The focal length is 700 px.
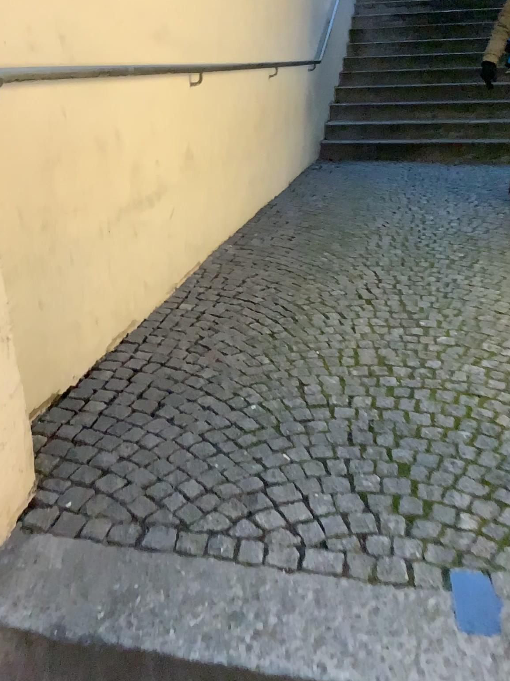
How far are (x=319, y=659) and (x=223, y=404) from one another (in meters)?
0.91

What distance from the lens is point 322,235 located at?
12.3ft

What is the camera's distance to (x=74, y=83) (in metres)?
1.98

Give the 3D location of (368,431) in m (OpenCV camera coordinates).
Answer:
(0.29, 0.23, 1.85)

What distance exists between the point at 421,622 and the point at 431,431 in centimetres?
69

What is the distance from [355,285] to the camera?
2.97 m

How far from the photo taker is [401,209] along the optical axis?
4.35m

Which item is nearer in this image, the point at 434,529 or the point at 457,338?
the point at 434,529

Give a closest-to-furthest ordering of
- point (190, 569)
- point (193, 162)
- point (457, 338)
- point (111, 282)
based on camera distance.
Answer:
1. point (190, 569)
2. point (111, 282)
3. point (457, 338)
4. point (193, 162)

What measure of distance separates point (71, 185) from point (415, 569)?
134 cm

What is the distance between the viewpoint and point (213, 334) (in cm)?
244

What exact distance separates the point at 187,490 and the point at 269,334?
942mm

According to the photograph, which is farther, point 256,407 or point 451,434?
point 256,407

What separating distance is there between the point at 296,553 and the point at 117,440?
599 mm

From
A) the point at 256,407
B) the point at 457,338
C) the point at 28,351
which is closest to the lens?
the point at 28,351

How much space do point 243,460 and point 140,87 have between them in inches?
56.2

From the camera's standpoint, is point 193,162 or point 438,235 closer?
point 193,162

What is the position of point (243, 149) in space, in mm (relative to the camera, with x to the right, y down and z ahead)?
(-66, -1091, 3982)

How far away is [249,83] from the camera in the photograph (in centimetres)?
408

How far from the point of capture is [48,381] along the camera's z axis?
1922 millimetres

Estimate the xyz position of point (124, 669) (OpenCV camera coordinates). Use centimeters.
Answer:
(-23, 56, 124)

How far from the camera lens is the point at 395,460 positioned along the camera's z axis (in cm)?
172

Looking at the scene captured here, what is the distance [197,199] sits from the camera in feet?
10.4
